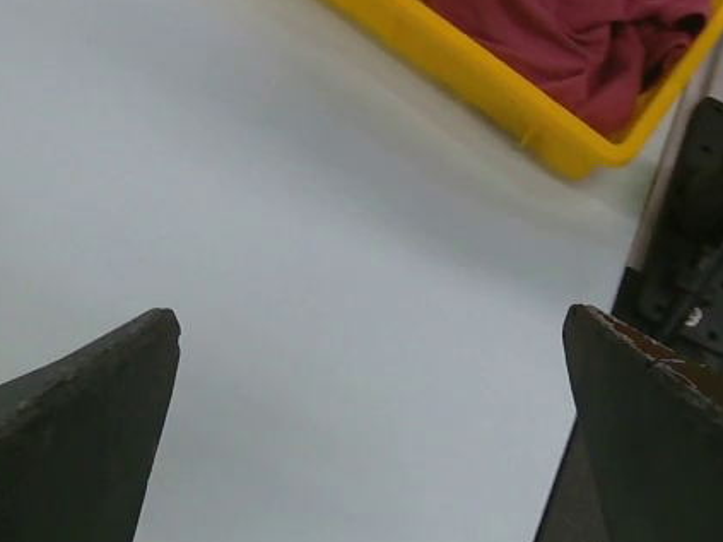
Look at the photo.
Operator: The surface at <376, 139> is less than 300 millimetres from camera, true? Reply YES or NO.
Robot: NO
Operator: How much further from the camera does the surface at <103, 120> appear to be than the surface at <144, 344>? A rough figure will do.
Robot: 314 millimetres
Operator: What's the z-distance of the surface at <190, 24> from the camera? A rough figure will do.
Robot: 477 millimetres
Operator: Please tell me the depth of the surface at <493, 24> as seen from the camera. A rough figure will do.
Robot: 471 millimetres
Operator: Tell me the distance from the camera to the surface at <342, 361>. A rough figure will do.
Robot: 413 millimetres
